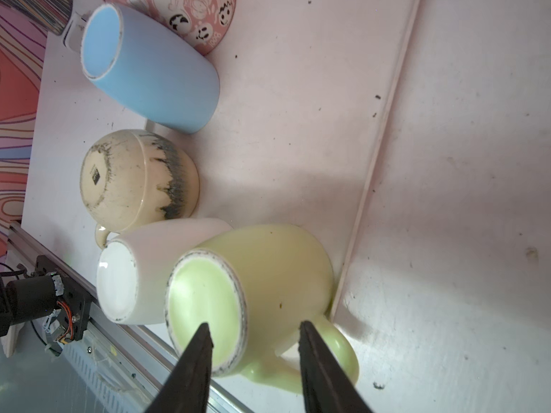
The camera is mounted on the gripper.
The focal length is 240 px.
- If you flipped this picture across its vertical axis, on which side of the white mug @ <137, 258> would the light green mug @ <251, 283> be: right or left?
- Left.
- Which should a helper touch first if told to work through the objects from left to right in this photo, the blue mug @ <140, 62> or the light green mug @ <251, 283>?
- The blue mug.
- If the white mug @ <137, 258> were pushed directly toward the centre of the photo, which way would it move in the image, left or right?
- Right.
